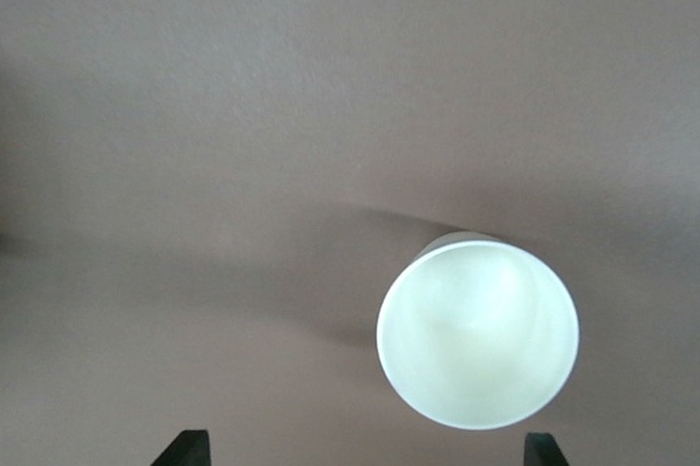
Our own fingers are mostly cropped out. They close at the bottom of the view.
Give me the fingertip distance to the cup at pixel (x=477, y=333).
5.1 inches
